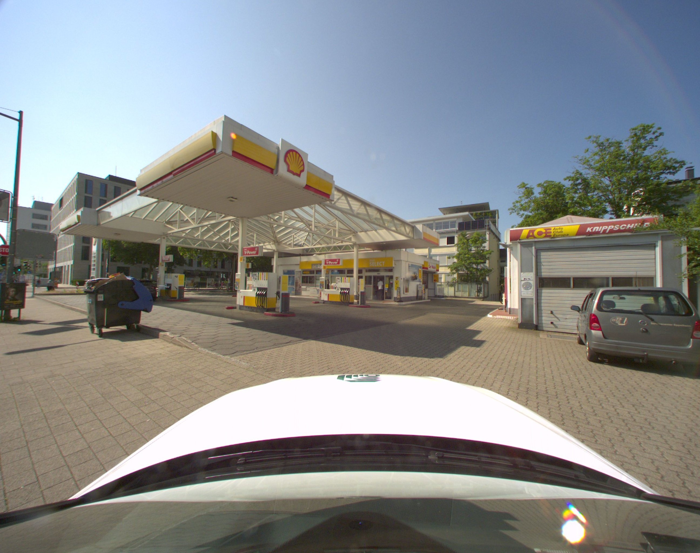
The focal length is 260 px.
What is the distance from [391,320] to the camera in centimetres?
1162

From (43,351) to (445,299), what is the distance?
28.5 meters

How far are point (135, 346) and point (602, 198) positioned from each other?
38.4m

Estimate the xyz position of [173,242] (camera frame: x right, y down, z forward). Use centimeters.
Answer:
(-2207, -388, 3189)

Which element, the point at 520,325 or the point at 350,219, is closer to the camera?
the point at 520,325

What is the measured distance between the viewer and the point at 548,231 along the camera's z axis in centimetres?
1235

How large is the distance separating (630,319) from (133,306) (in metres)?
11.6

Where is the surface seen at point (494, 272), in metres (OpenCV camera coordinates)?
(19.99, -0.39, 37.60)

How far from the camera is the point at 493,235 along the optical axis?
36912mm

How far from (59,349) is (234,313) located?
679cm

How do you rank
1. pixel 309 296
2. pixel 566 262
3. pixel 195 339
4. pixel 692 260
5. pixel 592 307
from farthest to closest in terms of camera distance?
pixel 309 296, pixel 566 262, pixel 692 260, pixel 195 339, pixel 592 307

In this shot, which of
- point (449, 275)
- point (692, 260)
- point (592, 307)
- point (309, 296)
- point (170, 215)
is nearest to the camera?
point (592, 307)

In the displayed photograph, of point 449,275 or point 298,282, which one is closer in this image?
point 298,282

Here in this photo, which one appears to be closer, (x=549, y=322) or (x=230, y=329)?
(x=230, y=329)

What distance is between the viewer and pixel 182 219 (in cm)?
2068

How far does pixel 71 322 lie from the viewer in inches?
339

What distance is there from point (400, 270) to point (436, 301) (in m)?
5.25

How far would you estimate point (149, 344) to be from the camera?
224 inches

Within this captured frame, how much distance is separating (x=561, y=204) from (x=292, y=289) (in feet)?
106

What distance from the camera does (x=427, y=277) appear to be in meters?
30.7

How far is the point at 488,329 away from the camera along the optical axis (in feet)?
31.0

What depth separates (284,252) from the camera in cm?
3024

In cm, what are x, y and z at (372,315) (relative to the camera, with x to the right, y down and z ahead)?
(90, 198, 1303)
